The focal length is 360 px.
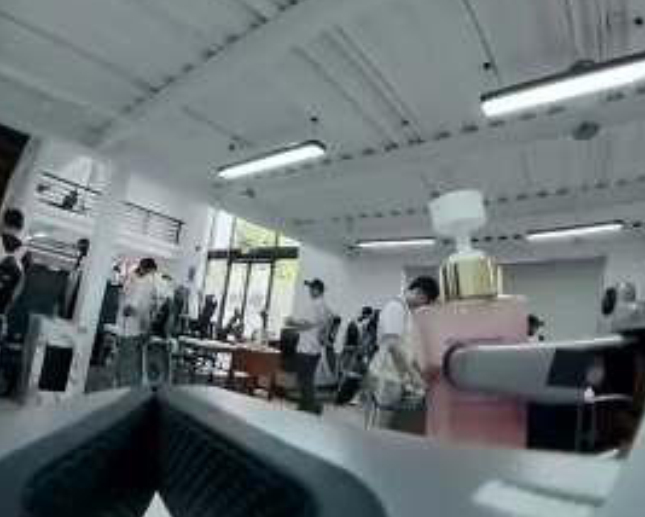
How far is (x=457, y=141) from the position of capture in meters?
3.437

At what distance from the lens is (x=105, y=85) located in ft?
8.280

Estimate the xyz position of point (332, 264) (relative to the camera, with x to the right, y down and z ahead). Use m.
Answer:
(0.166, 0.102, 6.481)

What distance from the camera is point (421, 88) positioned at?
2763mm

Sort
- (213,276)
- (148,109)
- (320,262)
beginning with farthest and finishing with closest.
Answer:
(320,262) > (213,276) > (148,109)

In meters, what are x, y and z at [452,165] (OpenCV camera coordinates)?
(1.414, -0.939, 4.037)

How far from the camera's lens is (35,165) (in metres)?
3.079

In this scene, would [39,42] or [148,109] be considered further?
[148,109]

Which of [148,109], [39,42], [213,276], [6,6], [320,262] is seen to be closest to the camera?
[6,6]

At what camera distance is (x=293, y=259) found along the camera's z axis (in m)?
5.760

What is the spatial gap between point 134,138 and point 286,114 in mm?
1791

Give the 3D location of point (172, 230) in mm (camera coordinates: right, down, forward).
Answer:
(-2214, -399, 5195)

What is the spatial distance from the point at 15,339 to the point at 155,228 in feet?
8.622

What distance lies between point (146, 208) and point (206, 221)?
0.949 meters

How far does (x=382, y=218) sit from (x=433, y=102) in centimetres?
286.2

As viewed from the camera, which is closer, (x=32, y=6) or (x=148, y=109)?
(x=32, y=6)

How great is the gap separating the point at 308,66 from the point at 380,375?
7.744 ft

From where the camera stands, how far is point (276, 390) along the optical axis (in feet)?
18.871

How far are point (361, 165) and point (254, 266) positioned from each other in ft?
7.961

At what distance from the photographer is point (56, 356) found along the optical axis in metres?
2.651

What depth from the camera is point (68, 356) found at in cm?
275.8

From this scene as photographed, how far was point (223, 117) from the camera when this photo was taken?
3.154 meters

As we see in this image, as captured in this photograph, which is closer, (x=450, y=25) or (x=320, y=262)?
(x=450, y=25)
